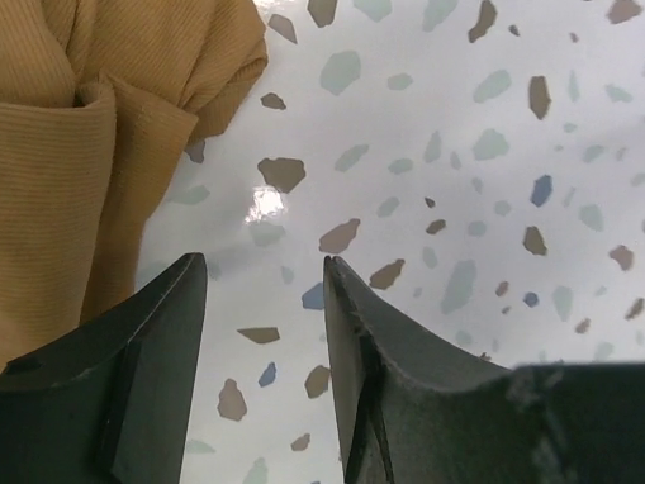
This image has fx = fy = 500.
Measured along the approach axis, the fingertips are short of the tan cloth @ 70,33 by four centimetres.
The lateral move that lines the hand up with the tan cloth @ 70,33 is five centimetres to the left.
